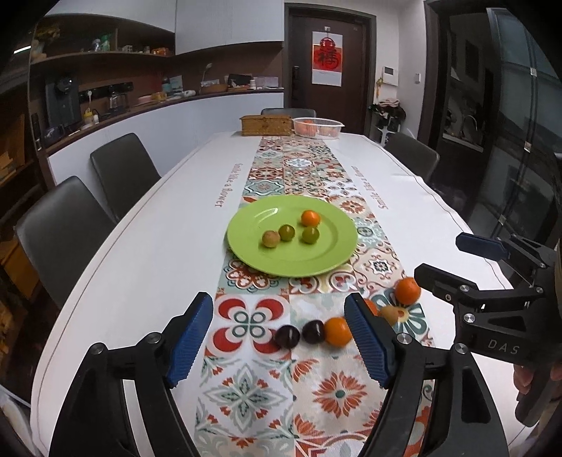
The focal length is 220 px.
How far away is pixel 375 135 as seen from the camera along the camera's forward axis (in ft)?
6.537

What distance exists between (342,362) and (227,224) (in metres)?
0.309

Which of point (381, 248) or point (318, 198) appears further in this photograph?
point (318, 198)

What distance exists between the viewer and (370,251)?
34.4 cm

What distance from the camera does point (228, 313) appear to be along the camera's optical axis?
0.841ft

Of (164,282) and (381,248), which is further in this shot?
(381,248)

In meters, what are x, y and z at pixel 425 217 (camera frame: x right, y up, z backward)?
(0.354, 0.051, -0.433)

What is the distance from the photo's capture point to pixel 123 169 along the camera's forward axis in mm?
818

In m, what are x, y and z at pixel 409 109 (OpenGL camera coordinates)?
(1.298, 1.280, -1.556)

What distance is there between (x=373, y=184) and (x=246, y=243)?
0.417 m

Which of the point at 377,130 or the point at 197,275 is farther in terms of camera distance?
the point at 377,130

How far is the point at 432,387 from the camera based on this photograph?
15.8 centimetres

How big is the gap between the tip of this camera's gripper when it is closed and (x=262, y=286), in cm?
16.5

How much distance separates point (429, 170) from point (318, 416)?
2.548ft

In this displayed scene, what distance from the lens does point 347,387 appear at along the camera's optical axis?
7.06 inches

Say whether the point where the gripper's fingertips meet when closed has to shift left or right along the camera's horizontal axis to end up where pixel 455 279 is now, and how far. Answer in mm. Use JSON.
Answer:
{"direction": "right", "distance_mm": 111}

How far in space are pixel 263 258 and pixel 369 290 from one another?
0.530ft

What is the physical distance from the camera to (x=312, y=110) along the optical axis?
1.212m

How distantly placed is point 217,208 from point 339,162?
1.513 feet

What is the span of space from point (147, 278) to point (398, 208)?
54.0cm

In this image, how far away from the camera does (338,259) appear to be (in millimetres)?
305

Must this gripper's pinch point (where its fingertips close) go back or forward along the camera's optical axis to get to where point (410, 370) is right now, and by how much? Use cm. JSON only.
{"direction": "back", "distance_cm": 7.7}

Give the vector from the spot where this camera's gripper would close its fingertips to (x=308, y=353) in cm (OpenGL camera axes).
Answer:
(3.4, -9.3, -8.5)

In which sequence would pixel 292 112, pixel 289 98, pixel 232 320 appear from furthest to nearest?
pixel 289 98, pixel 292 112, pixel 232 320

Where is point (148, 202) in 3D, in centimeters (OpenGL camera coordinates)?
(-34.1, 9.4, -48.7)

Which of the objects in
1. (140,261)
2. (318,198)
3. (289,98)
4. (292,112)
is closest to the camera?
(140,261)

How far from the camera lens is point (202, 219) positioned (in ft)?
1.373
